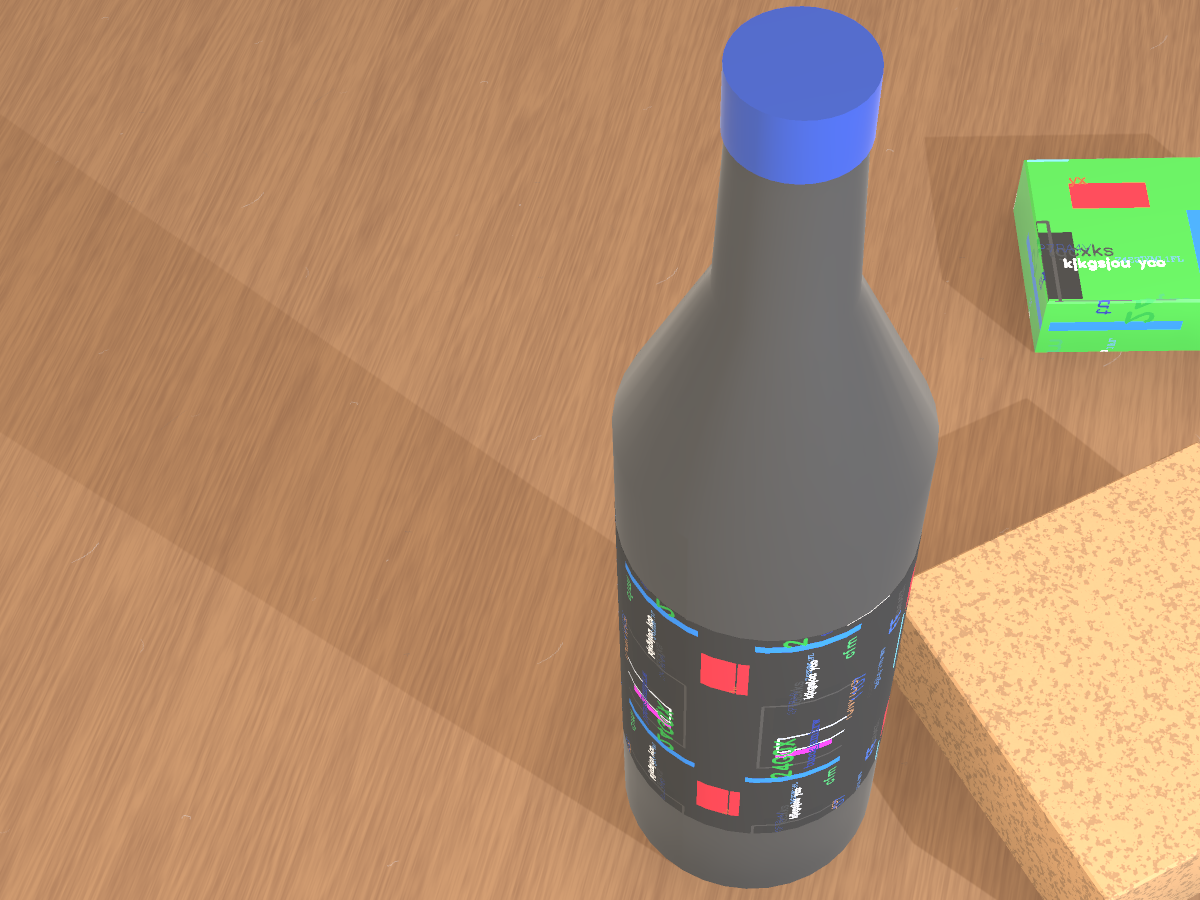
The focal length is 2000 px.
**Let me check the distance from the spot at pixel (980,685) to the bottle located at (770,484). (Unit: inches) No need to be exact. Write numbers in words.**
Seven inches

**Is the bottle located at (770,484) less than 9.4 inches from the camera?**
Nope

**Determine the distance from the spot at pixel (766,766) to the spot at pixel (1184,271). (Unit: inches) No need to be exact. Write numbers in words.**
Eleven inches

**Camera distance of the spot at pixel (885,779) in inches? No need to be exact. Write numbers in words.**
Twenty-four inches

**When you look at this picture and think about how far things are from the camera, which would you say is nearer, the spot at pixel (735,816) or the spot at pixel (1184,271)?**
The spot at pixel (735,816)

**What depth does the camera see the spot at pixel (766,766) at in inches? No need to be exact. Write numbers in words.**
Twenty-one inches

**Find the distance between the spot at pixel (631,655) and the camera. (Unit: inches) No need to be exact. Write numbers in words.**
Twenty-one inches

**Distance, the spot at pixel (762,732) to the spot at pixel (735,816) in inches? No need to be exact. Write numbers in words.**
Two inches

